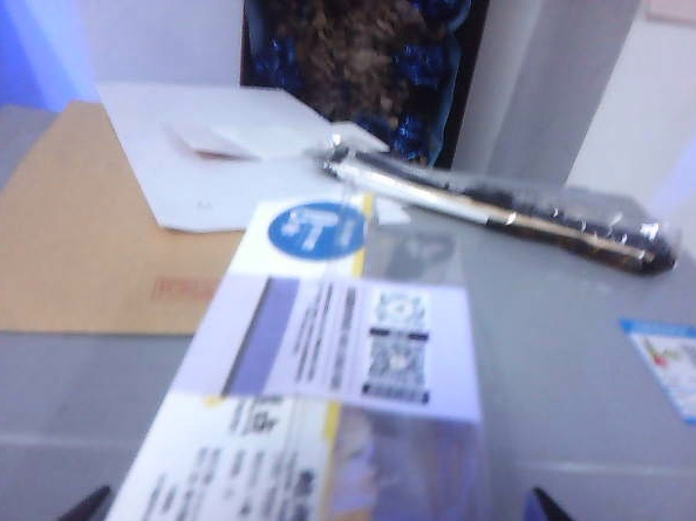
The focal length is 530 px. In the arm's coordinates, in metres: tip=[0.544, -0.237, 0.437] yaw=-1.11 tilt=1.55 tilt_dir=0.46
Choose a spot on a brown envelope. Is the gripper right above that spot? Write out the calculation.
Brown envelope: pixel (84, 262)
Where the gripper would land: (320, 495)
Error right in the image ≈ -0.105 m
Error up in the image ≈ 0.132 m
Image right, in the arm's axes = (cos(yaw), sin(yaw)) = (cos(-1.11), sin(-1.11)) = (0.445, -0.896)
Image up, in the arm's axes = (-sin(yaw), cos(yaw)) = (0.896, 0.445)
Move = error right × image right + error up × image up = -0.105 × (0.445, -0.896) + 0.132 × (0.896, 0.445) = (0.072, 0.153) m
Goal = tip + move = (0.544, -0.237) + (0.072, 0.153) = (0.616, -0.084) m
Distance to move = √(0.072² + 0.153²) = 0.169 m
Lined up (within 0.02 m)? 0.169 ≥ 0.02, so no
